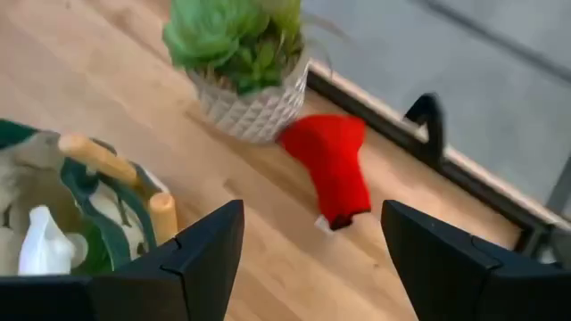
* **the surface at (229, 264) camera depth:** 8.7 centimetres.
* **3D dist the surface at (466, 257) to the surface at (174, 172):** 36.8 centimetres.
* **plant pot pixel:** (252, 109)
